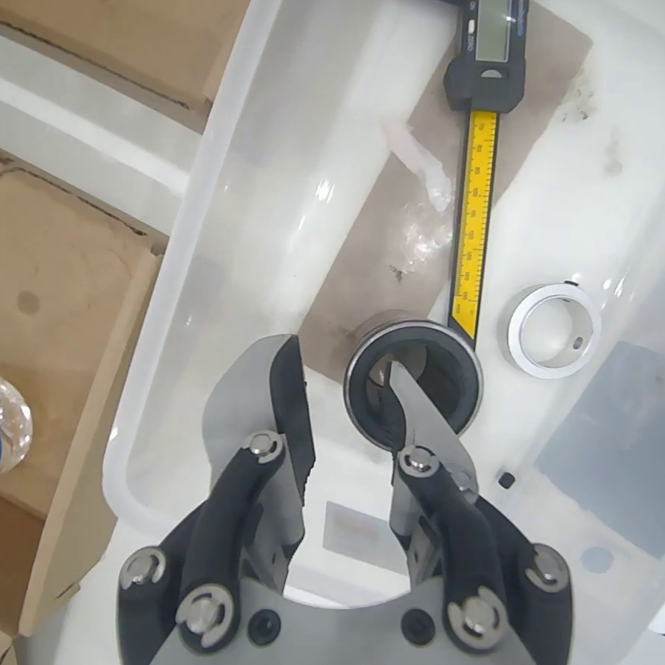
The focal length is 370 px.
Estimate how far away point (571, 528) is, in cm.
21.8
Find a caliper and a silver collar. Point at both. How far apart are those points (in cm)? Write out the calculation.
Caliper: at (483, 100), depth ≈ 16.1 cm
Silver collar: at (519, 338), depth ≈ 19.2 cm
Difference across the image ≈ 11.0 cm
Depth difference = 19.2 - 16.1 = 3.1 cm
Distance = sqrt(difference across the image^2 + depth difference^2) = sqrt(11.0^2 + 3.1^2) = 11.4 cm
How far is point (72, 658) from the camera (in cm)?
25.5
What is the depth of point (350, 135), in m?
0.181
